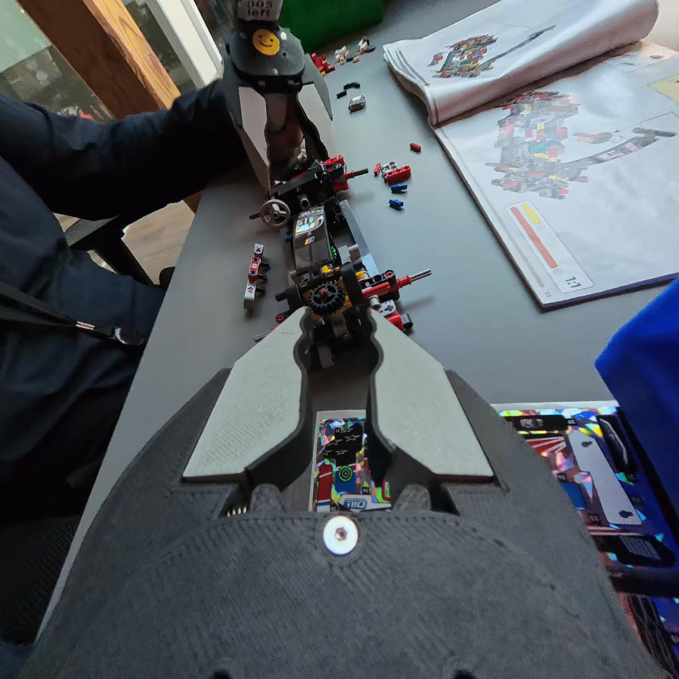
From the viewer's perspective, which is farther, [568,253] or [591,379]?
[568,253]

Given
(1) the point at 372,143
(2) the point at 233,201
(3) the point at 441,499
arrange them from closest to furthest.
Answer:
(3) the point at 441,499
(1) the point at 372,143
(2) the point at 233,201

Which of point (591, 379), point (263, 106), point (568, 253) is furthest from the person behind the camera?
point (263, 106)

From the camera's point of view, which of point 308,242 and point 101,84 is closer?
point 308,242

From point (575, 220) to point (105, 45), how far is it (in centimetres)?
124.4

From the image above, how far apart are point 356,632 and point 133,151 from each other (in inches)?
21.80

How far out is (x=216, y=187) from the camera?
0.41 metres

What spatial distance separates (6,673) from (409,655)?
0.26 meters

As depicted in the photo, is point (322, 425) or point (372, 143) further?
point (372, 143)

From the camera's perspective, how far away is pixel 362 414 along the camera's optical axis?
17.4 cm

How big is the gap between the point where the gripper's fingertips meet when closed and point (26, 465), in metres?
0.34

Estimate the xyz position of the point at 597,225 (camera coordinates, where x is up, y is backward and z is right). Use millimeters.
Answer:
(74, -185, 168)

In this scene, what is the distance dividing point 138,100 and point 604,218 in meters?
1.26

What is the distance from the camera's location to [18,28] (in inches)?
104.50

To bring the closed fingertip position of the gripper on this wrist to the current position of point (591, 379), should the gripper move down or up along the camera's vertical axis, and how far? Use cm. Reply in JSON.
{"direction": "down", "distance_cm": 3.5}

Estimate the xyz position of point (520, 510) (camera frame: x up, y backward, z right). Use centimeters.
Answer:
(-3.4, -5.7, 3.6)

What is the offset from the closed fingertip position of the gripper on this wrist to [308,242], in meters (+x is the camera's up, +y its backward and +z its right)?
(0.049, -0.034, -0.020)

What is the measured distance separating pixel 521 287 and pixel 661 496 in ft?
0.39

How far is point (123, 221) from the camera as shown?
20.14 inches

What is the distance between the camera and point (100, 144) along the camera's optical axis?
397 millimetres

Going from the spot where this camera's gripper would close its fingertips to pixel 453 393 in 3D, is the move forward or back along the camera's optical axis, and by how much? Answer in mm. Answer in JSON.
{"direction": "back", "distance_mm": 67}

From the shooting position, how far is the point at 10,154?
34.0 cm

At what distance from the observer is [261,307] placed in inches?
9.94

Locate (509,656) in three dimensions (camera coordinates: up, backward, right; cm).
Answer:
(-4.2, -3.8, 2.3)

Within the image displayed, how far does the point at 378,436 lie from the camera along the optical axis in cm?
7.2

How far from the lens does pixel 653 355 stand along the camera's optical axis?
0.10 metres
